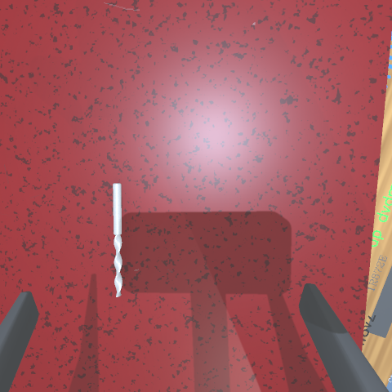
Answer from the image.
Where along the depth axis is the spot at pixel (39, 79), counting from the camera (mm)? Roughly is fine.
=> 195 mm from the camera.
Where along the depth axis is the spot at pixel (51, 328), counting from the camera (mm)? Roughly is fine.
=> 207 mm from the camera.
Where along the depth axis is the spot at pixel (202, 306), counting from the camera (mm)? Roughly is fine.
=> 202 mm from the camera.
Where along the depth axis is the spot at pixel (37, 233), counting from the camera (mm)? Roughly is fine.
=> 203 mm from the camera.
